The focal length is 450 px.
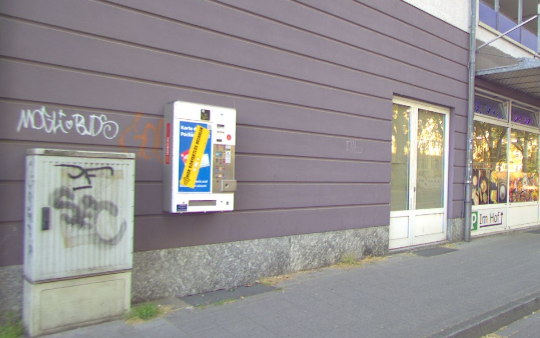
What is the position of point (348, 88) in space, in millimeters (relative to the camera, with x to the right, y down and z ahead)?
(1107, -1082, 6193)

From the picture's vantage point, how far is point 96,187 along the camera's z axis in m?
3.81

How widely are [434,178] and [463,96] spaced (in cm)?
167

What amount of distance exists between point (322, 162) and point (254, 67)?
152cm

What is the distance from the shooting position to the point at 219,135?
4.59m

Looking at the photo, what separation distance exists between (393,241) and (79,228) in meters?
4.86

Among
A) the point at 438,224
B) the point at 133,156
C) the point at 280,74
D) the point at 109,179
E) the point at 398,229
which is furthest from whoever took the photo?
the point at 438,224

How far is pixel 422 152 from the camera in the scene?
762 centimetres

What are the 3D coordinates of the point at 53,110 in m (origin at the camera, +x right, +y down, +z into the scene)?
(-1.79, -0.47, 3.92)

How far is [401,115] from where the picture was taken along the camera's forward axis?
23.7 feet

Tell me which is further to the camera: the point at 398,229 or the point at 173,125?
the point at 398,229

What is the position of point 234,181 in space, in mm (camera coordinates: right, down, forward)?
(-356, 121, 4658)

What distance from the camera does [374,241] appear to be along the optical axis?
6559 millimetres

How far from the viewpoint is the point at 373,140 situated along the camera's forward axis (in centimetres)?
651

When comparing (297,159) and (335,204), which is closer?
(297,159)

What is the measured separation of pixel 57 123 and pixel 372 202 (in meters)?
4.27

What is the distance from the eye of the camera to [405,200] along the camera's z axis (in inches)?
288

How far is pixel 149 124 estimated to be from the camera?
14.5 feet

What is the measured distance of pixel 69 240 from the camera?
3677 millimetres

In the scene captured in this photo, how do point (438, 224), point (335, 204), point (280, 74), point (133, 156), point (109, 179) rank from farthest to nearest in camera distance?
point (438, 224) > point (335, 204) > point (280, 74) > point (133, 156) > point (109, 179)

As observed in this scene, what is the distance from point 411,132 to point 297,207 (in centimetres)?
290

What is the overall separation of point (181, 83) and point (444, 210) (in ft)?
18.2

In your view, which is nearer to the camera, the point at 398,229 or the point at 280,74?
the point at 280,74
